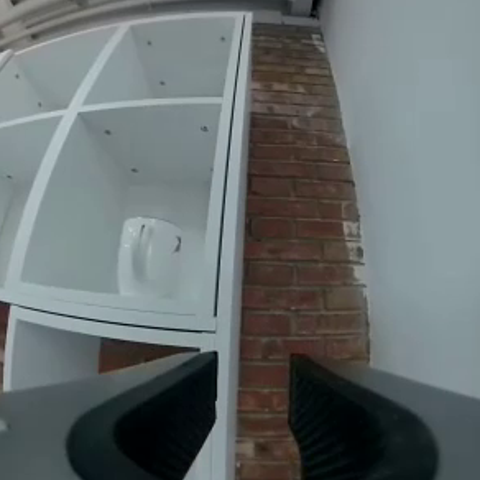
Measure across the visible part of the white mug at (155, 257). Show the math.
Physical size ≈ 7.2 cm
Opposite edges: (118, 255), (179, 259)
Size in pixels = √((179 - 118)² + (259 - 255)²) = 61 px
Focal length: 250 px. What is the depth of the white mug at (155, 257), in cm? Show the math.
Distance = focal length × physical size / size in pixels = 250 × 7.2 / 61 = 29.5 cm
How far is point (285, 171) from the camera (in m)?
0.708
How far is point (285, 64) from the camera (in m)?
0.879
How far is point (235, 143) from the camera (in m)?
0.331
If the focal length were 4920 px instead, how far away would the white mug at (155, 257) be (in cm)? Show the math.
Distance = focal length × physical size / size in pixels = 4920 × 7.2 / 61 = 580.7 cm
